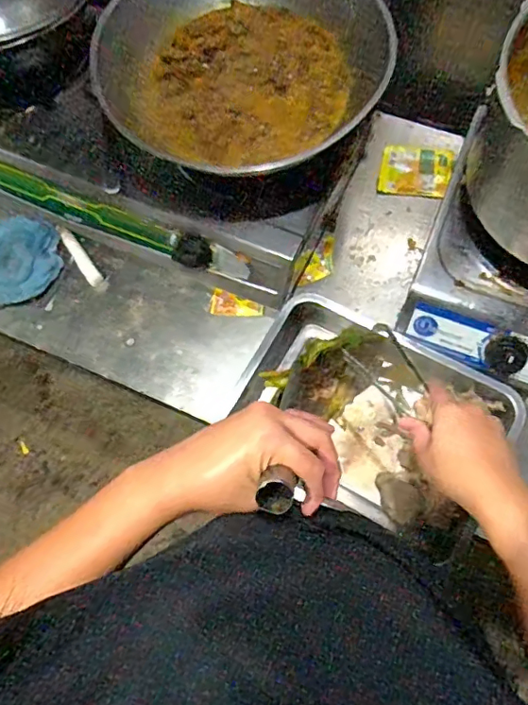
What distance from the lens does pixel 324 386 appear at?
71.1cm

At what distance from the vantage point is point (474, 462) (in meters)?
0.414

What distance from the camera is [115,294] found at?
0.822 m

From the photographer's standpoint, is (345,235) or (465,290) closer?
(465,290)

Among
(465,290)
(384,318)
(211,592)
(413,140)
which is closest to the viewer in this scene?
(211,592)

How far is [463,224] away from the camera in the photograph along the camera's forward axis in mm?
689

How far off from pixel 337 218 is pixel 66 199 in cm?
41.5

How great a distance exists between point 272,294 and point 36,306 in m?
0.375

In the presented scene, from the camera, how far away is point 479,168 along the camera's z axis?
0.638 m

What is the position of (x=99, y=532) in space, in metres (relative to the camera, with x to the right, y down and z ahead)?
(-0.111, 0.122, 0.353)

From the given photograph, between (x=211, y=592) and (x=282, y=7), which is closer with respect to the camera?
(x=211, y=592)

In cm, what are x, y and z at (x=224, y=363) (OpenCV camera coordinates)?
(-5.8, 1.7, 77.2)

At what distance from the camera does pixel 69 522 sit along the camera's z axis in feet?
1.192

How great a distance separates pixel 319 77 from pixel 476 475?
58.9cm

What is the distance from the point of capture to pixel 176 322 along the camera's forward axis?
0.802 m

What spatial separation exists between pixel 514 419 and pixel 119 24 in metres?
0.738

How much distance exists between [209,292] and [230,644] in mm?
602

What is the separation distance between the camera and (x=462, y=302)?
669mm

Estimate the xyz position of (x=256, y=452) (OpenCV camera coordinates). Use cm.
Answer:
(-0.5, 6.7, 35.1)

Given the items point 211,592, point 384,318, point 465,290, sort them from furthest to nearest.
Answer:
point 384,318
point 465,290
point 211,592

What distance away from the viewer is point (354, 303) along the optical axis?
0.789m

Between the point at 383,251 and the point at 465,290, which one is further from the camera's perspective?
the point at 383,251

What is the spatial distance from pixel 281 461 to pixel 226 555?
3.12 inches
